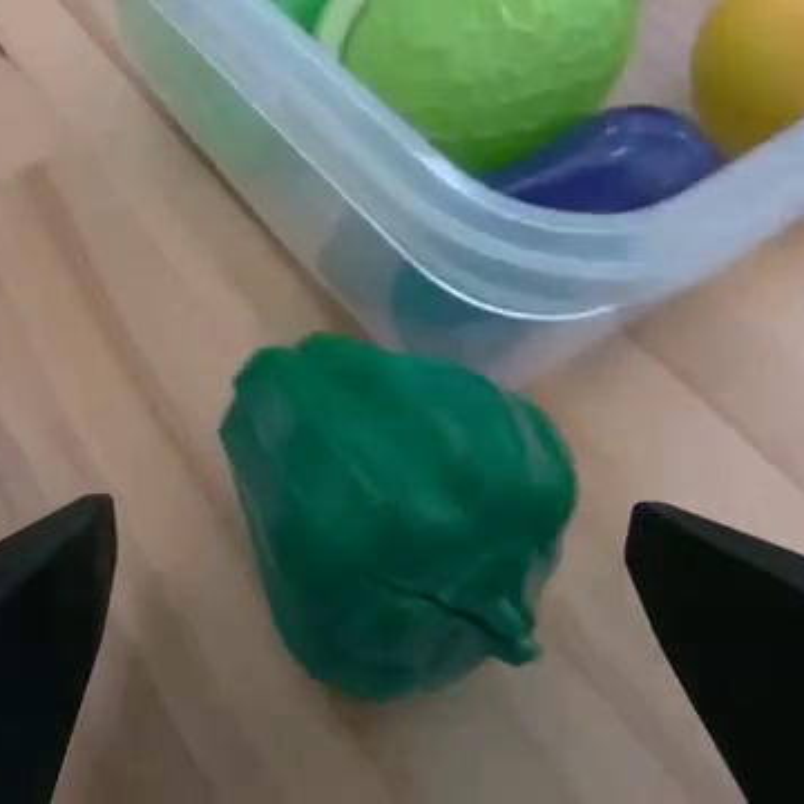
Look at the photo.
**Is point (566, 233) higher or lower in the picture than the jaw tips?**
Higher.

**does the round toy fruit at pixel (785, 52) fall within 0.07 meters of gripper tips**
No.

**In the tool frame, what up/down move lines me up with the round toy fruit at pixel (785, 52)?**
Up: 0.072 meters.

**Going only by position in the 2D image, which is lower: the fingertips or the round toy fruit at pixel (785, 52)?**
The fingertips.

